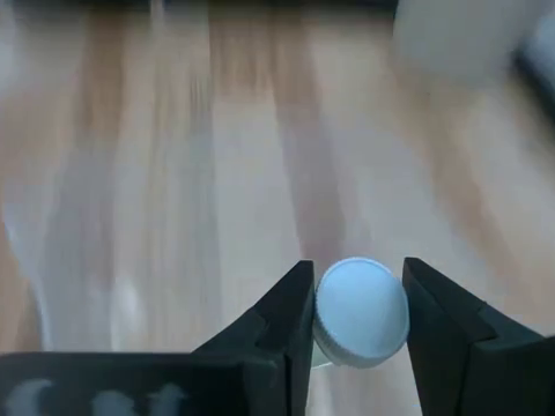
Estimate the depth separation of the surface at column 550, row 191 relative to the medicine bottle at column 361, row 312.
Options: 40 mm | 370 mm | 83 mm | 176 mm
176 mm
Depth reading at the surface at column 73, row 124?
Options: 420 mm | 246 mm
246 mm
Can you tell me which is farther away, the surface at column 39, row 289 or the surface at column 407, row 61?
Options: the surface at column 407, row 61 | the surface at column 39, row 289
the surface at column 407, row 61
